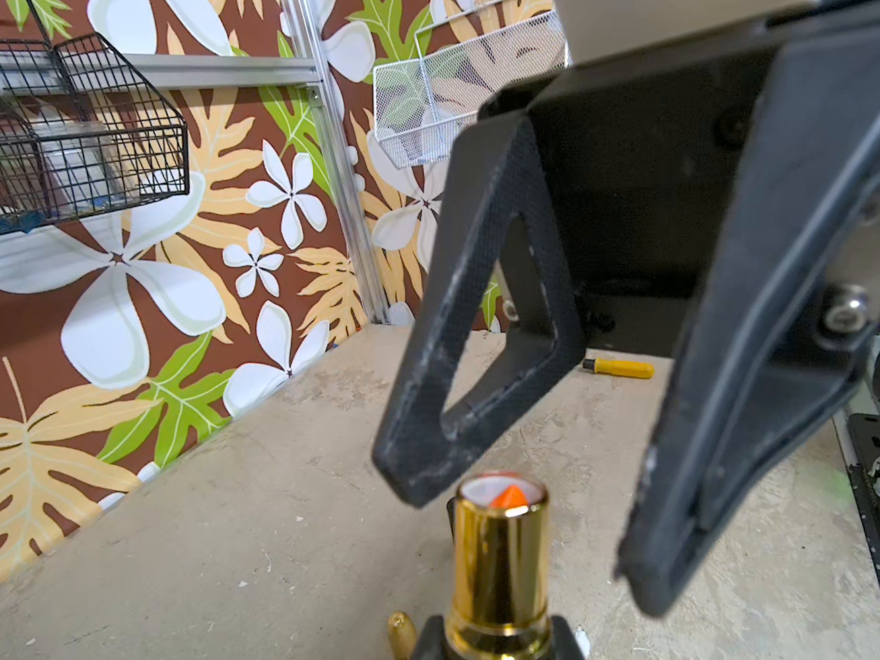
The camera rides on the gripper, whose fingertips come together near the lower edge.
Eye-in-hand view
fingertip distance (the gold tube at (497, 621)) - 2.6 centimetres
